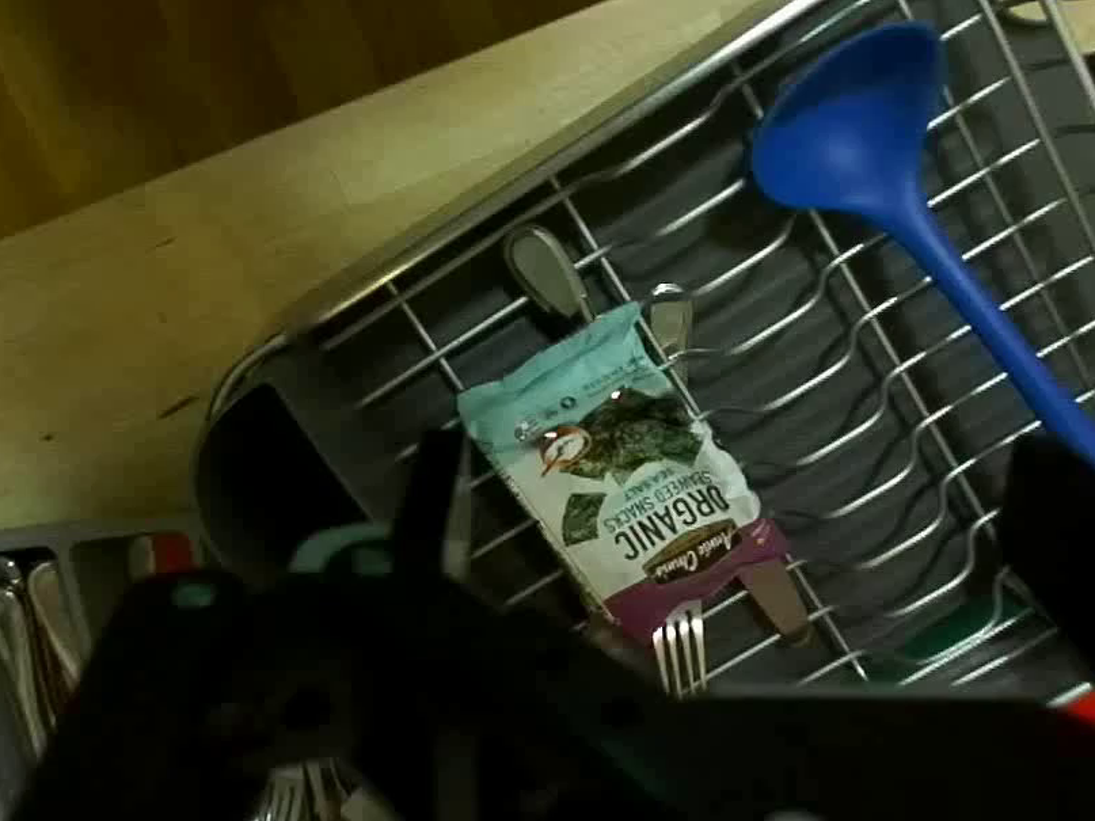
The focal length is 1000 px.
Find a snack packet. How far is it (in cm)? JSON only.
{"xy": [618, 468], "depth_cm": 41.6}
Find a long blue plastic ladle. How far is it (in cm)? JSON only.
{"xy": [840, 136], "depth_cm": 42.0}
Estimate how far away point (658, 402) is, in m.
0.408
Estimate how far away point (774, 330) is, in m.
0.479
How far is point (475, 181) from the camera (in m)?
0.483
